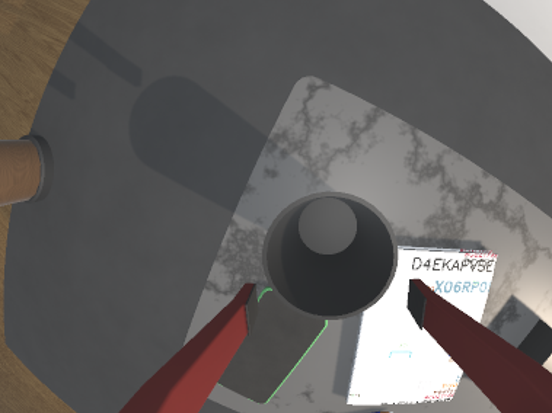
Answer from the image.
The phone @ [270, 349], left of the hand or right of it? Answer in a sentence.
Pretty sure it's left.
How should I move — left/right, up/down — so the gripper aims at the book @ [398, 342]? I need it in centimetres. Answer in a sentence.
Adjust 8.0 centimeters right and 12.1 centimeters down.
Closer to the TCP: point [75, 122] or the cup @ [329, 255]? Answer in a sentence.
Closest is the cup @ [329, 255].
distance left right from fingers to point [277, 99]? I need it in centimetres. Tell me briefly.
Looks like 4.2 centimeters left.
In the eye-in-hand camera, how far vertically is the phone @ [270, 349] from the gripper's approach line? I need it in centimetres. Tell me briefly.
13.4 centimeters down in the wrist view.
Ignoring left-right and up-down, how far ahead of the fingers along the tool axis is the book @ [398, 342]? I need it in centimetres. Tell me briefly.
Estimated 13.0 centimeters.
